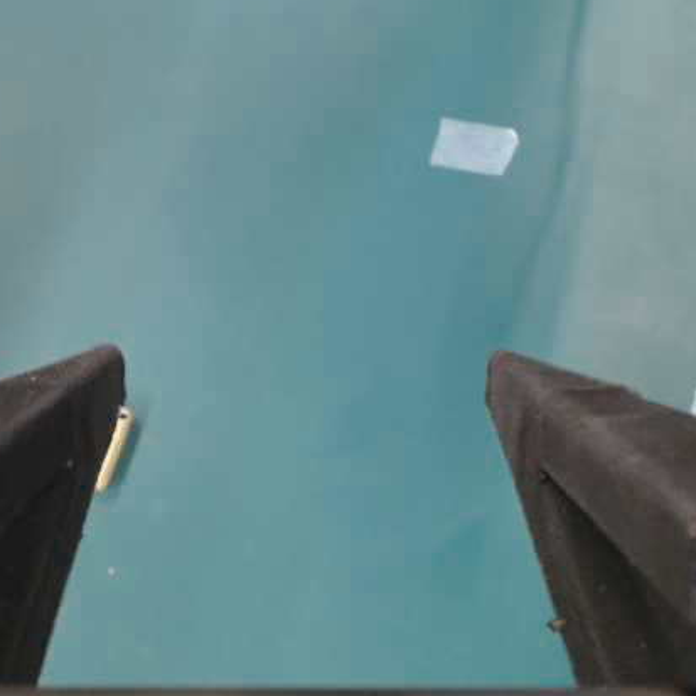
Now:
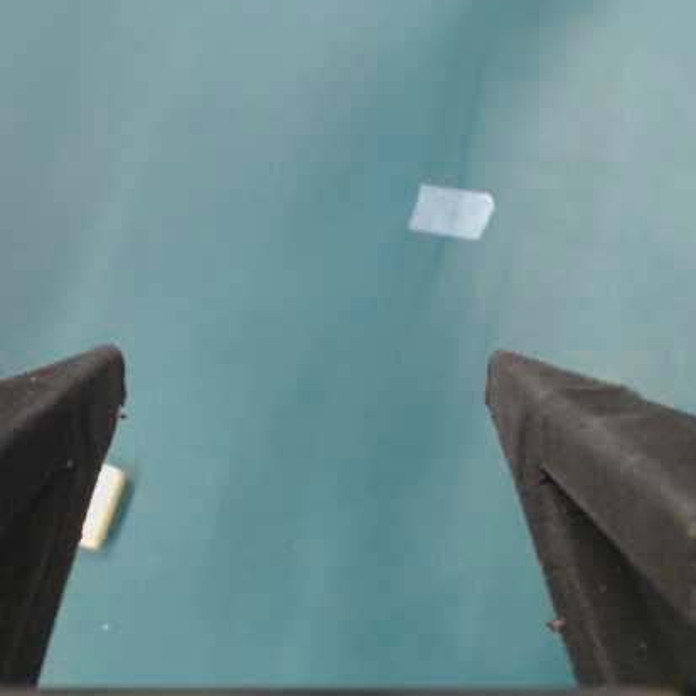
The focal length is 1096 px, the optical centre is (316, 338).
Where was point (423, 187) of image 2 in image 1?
[444, 121]
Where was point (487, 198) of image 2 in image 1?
[512, 133]
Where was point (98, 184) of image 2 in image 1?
[105, 114]
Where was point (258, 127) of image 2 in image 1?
[274, 56]
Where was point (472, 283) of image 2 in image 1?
[497, 223]
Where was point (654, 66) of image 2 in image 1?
out of view
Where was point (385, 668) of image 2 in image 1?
[399, 621]
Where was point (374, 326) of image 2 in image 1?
[393, 265]
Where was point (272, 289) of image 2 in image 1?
[286, 225]
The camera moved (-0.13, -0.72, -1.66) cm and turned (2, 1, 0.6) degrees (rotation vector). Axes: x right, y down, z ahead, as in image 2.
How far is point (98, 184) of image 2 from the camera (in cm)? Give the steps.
Same point in image 1: (105, 114)
Lens distortion: small
Without the rotation = (105, 114) rotated by (-2, -1, -0.6) degrees = (84, 155)
Parallax in y = 155 - 184 = -29 px
Pixels from centre = 155 - 338 = -183 px
Depth = (focal length · move down - pixels from centre · move ahead) / parallax = (1096 · (-0.72) - (-183) · (-1.66)) / (-29) = (-789.12 - 303.78) / (-29) = -1092.9 / (-29) = 37.7 cm
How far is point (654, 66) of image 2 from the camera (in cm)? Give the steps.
Same point in image 1: out of view, so can't triangulate
Estimated depth ≈ 40.7 cm
